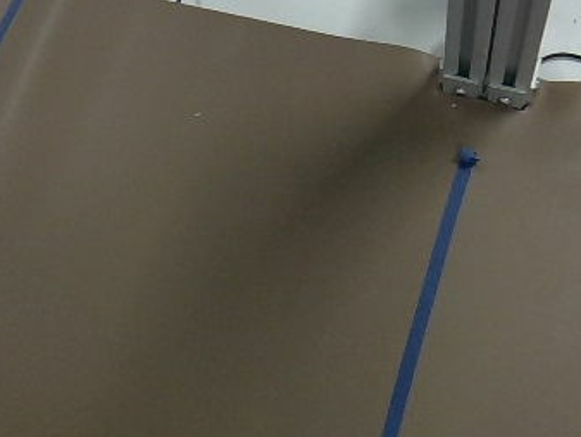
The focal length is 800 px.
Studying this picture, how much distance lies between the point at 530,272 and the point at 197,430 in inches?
9.59

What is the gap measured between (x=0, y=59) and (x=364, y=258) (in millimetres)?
347

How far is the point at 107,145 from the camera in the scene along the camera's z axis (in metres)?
0.61

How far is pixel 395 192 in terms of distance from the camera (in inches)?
22.27

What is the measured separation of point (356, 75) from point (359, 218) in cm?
11.8

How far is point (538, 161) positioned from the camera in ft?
1.83

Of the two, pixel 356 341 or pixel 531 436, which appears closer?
pixel 531 436

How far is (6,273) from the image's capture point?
586 mm

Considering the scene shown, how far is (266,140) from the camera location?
59.7 centimetres

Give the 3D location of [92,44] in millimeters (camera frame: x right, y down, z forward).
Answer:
(-161, -141, 655)

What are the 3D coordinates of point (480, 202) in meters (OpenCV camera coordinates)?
(0.133, -0.011, 0.553)

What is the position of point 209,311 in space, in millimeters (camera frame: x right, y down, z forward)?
(-56, 64, 552)

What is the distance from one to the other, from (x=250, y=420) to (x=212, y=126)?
22.2 centimetres

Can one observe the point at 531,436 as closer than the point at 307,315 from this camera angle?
Yes

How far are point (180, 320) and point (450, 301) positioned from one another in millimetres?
185

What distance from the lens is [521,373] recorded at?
50.4cm

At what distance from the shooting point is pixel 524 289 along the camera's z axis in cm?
52.5

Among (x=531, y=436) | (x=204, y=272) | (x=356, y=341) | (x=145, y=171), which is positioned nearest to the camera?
(x=531, y=436)

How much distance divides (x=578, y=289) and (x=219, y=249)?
0.809 feet

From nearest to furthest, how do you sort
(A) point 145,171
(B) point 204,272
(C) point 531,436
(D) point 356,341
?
(C) point 531,436 → (D) point 356,341 → (B) point 204,272 → (A) point 145,171

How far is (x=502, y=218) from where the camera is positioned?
1.794 ft

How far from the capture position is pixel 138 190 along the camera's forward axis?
59.6 centimetres

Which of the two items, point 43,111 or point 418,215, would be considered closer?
point 418,215
